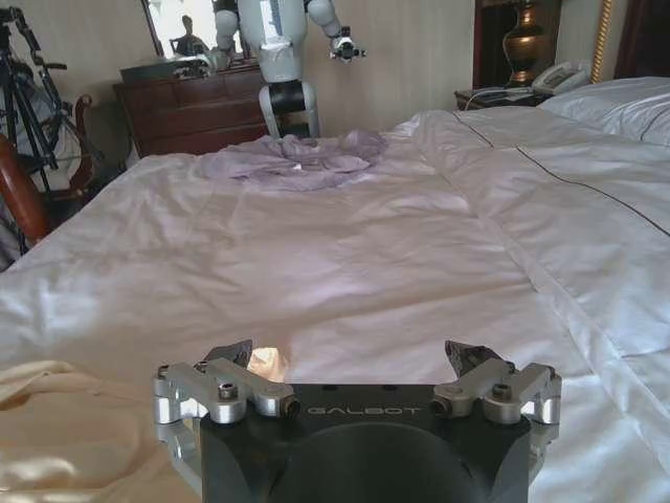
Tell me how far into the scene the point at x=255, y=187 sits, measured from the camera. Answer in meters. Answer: About 1.173 m
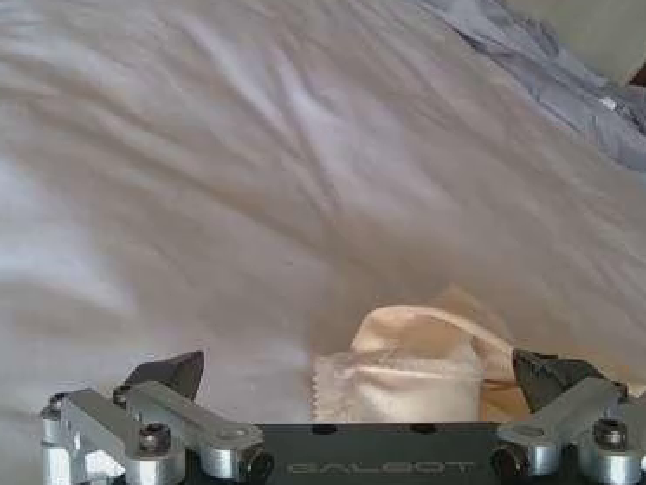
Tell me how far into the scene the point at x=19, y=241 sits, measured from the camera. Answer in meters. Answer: About 0.247 m
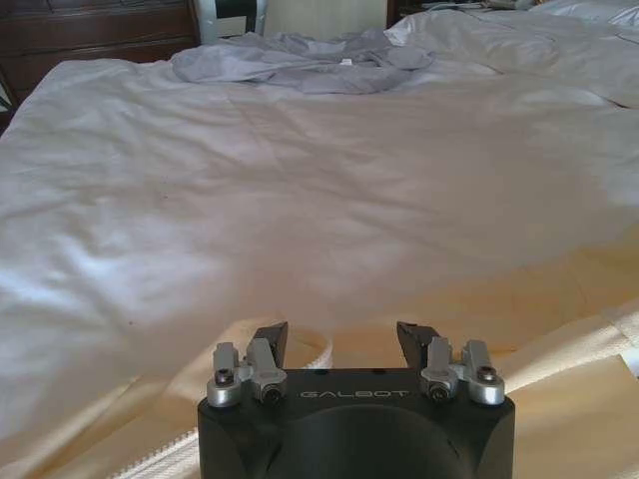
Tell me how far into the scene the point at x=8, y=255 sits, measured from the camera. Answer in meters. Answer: About 0.375 m
